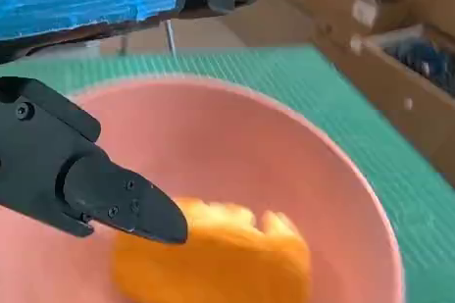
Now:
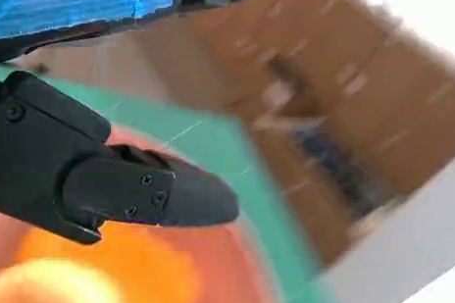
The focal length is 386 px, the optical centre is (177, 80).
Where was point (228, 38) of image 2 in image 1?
out of view
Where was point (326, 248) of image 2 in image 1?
out of view
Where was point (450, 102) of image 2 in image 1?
out of view
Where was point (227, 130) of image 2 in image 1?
[310, 59]
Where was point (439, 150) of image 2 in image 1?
out of view
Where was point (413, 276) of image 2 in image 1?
out of view
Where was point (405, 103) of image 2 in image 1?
out of view
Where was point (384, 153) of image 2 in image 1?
out of view
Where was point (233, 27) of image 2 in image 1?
out of view
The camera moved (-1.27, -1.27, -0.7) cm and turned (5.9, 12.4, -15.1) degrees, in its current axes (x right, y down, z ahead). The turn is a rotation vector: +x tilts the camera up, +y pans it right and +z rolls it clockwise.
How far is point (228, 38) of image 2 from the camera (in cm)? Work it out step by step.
In image 1: out of view, so can't triangulate
Depth ≈ 235.8 cm
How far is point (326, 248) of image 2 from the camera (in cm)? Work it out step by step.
In image 1: out of view, so can't triangulate
Depth ≈ 135.5 cm
